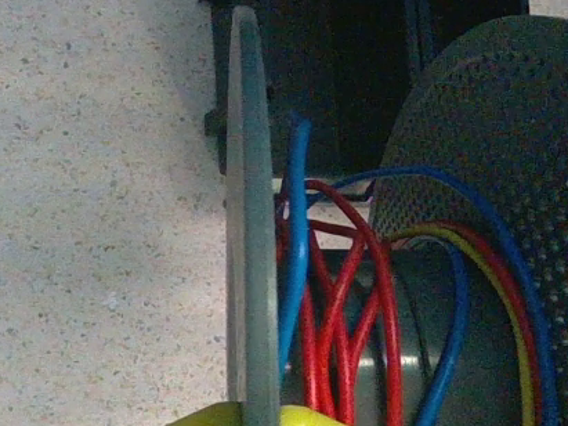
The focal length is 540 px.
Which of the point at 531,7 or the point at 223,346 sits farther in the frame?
the point at 531,7

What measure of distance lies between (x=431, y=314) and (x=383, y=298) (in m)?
0.014

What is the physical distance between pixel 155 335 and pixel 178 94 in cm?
15.3

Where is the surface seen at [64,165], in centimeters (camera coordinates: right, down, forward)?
(-12.7, -2.7, 30.5)

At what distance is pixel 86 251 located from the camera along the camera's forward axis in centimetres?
30.6

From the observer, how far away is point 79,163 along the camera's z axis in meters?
0.310

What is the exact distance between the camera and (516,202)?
0.406 feet

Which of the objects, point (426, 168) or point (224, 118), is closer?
point (426, 168)

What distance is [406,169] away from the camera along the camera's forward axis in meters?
0.158

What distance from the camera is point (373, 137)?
37.7cm

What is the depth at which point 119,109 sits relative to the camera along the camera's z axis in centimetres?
32.6

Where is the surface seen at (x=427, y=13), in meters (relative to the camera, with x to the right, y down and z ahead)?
(0.095, -0.132, 0.367)

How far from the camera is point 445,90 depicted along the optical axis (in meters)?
0.151

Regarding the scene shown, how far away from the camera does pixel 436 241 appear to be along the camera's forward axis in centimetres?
14.3

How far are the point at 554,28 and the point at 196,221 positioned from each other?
0.263 meters

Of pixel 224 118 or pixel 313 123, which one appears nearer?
pixel 224 118

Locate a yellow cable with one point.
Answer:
[524, 367]

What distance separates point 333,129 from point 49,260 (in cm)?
21.9
